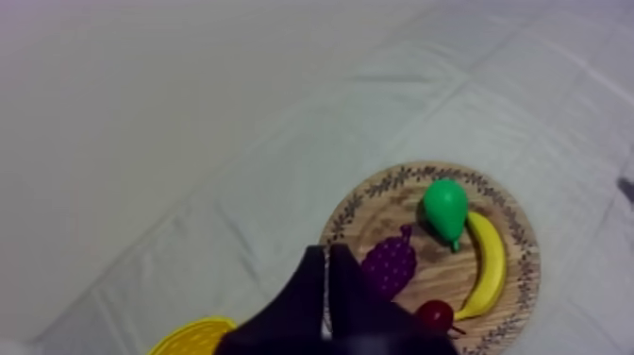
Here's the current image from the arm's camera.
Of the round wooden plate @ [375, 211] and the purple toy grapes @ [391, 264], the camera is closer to the purple toy grapes.
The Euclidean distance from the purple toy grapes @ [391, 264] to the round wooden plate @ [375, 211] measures 0.113m.
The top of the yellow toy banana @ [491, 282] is 0.039m above the work surface.
